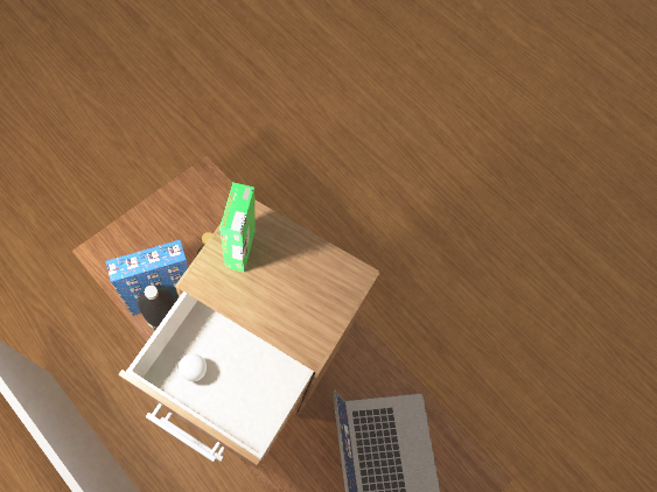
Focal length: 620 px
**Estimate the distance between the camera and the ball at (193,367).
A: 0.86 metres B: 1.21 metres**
B

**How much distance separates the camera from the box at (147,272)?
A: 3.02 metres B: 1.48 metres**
B

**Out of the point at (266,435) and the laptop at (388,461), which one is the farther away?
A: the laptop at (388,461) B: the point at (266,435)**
A

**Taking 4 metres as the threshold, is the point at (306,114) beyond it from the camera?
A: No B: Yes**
A

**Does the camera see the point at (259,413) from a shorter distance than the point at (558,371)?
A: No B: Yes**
B

